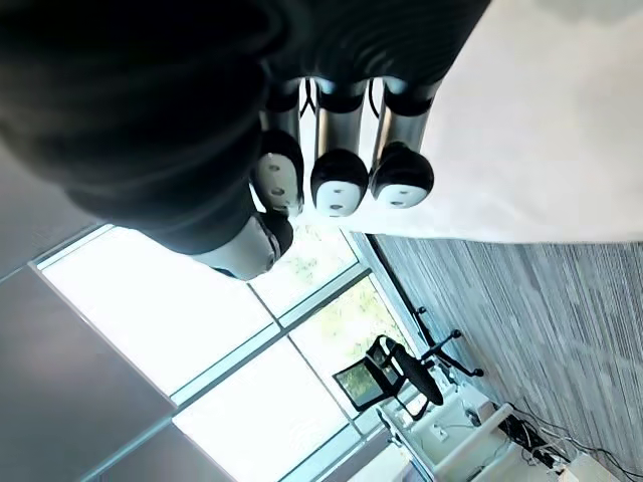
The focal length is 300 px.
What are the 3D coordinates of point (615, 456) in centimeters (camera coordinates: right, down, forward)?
(142.3, 96.1, 137.1)

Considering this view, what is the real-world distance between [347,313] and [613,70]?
245.6 centimetres

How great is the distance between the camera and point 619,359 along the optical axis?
1029mm

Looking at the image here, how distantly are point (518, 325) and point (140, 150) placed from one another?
1695 mm

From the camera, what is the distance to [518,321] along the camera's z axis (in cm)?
136.9

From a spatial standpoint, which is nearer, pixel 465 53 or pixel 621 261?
pixel 465 53

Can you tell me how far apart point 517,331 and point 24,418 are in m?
2.69

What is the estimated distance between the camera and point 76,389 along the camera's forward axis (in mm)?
1775

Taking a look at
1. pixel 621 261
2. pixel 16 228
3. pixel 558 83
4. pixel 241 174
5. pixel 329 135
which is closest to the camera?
pixel 241 174

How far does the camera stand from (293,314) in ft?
7.81

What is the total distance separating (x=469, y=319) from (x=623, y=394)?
0.69 meters

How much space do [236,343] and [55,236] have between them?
50.37 inches

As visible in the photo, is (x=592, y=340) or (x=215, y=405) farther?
(x=215, y=405)

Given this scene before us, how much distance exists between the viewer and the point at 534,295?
1.18 metres

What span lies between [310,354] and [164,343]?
1084 millimetres

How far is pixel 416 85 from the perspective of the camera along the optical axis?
0.09 meters

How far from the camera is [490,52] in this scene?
0.19 metres

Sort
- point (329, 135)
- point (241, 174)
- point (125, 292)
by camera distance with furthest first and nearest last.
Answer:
point (125, 292)
point (329, 135)
point (241, 174)

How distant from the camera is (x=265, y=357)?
2.32m

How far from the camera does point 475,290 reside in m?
1.50

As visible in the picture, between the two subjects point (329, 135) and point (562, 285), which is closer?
point (329, 135)

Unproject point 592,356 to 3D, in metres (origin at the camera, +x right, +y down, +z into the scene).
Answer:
(1.054, 0.394, 1.130)

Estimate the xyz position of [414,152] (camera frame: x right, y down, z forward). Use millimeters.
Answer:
(36, -36, 108)
